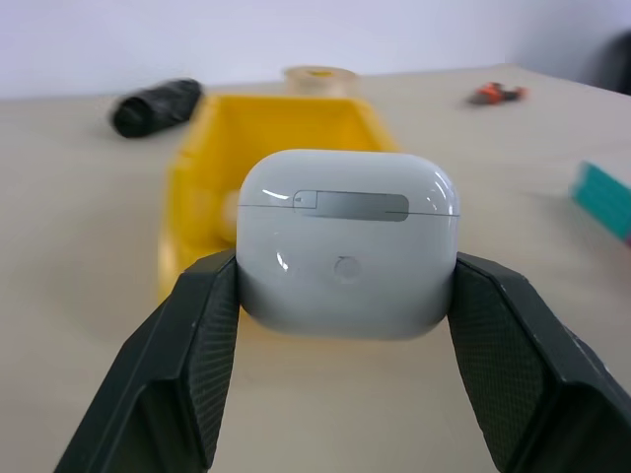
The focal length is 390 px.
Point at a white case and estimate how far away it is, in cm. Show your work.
Pixel: (347, 234)
Endpoints: (236, 240), (456, 248)
Size in the image = √((456 - 236)² + (248 - 240)²) = 220 px
True size ≈ 5.0 cm
Depth = focal length × true size / size in the image = 390 × 5.0 / 220 = 8.9 cm
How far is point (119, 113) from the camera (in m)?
0.476
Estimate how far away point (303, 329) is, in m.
0.090
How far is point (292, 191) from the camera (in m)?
0.088
